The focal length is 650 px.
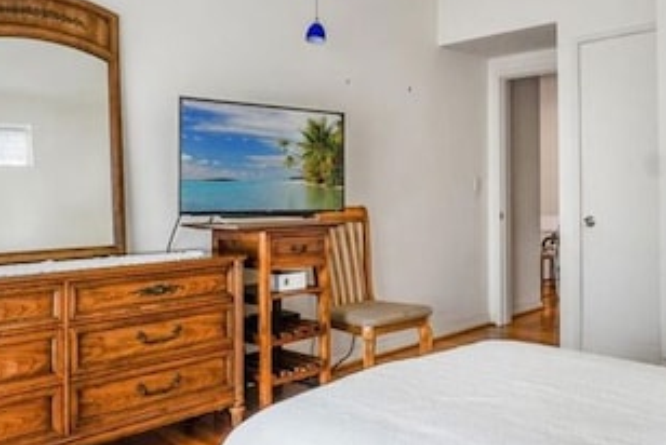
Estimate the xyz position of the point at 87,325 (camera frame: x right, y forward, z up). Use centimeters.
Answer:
(-92, 254, -39)

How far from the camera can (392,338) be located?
15.3 ft

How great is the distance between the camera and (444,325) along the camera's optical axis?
502 centimetres

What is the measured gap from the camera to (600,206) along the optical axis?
4.32 metres

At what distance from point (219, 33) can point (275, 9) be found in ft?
1.47

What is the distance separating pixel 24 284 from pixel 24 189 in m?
0.63

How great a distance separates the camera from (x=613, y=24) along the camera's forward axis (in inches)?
162

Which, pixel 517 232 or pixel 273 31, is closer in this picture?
pixel 273 31

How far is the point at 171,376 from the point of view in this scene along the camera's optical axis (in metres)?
2.80

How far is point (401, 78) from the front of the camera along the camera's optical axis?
185 inches

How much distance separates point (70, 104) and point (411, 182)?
2.48 metres

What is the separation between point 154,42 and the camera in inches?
134

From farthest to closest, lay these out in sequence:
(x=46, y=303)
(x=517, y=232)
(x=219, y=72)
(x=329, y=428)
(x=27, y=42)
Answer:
1. (x=517, y=232)
2. (x=219, y=72)
3. (x=27, y=42)
4. (x=46, y=303)
5. (x=329, y=428)

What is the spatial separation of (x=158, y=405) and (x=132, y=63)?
5.41ft

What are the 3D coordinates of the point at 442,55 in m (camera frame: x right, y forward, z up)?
(0.87, 5.09, 1.30)

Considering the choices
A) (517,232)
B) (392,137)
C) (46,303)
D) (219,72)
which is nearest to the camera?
(46,303)

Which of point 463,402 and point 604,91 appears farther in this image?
point 604,91

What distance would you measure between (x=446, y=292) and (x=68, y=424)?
3.17m

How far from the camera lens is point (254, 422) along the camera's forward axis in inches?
55.2

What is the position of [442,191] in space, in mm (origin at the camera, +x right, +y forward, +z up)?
(860, 4997, 236)

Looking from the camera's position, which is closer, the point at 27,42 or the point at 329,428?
the point at 329,428

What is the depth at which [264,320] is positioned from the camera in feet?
10.3

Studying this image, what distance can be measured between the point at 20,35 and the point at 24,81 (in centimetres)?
19
